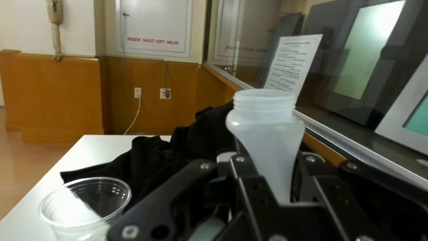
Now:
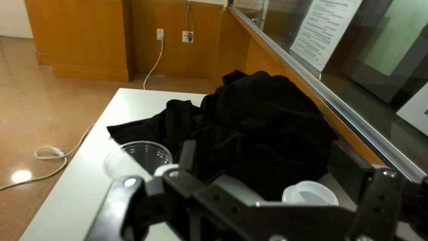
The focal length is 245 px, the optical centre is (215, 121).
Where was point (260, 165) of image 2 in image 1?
hidden
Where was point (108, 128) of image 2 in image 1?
[62, 173]
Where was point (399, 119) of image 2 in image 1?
[378, 137]
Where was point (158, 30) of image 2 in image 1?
[136, 89]
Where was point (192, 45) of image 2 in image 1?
[170, 101]
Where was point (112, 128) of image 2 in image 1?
[67, 174]
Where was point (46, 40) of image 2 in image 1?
[18, 105]
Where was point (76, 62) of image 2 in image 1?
[48, 125]
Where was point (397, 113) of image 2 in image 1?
[375, 131]
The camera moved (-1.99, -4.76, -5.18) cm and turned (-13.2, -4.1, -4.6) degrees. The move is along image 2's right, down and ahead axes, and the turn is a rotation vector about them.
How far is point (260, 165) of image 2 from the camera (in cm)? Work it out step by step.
In image 1: hidden, so can't triangulate
Depth by eye ≈ 40.5 cm
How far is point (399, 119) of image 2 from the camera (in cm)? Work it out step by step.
In image 1: (378, 137)
Lens distortion: small
With the camera's turn undone = (378, 137) rotated by (13.2, 4.1, 4.6) degrees = (406, 94)
Shift in y = 94 − 119 = -25 px
Pixels from centre = 94 − 121 = -27 px
Depth = (focal length × move down − pixels from centre × move ahead) / shift = (245 × (-4.76) − (-27) × (-5.18)) / (-25) = (-1166.2 − 139.86) / (-25) = -1306.06 / (-25) = 52.2 cm
